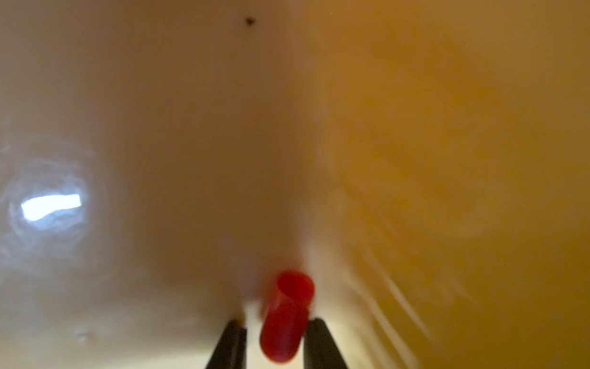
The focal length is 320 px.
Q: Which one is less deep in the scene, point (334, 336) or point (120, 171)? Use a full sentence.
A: In the comparison between point (334, 336) and point (120, 171), the closer to the camera is point (120, 171).
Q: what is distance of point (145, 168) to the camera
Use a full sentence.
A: Looking through the camera, point (145, 168) is about 6.2 cm away.
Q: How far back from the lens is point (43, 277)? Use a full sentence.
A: The depth of point (43, 277) is 6.7 cm.
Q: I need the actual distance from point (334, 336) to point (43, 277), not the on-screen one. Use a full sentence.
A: As the crow flies, point (334, 336) to point (43, 277) is 8.1 cm.
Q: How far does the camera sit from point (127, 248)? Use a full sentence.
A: The camera sees point (127, 248) at a depth of 7.0 cm.
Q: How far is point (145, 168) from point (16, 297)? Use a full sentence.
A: Point (145, 168) and point (16, 297) sit about 4.0 cm from each other.
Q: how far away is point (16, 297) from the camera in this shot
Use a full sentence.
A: The camera sees point (16, 297) at a depth of 6.7 cm.
